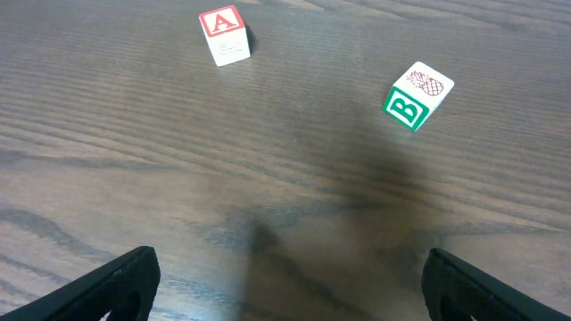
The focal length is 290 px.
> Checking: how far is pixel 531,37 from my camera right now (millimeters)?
250 millimeters.
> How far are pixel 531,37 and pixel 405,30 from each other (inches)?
4.2 inches.
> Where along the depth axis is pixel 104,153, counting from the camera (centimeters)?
21.2 centimeters.
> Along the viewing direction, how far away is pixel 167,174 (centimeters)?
20.4 centimeters.
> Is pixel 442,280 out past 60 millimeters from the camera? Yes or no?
Yes.
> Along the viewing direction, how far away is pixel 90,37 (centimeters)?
26.5 centimeters.
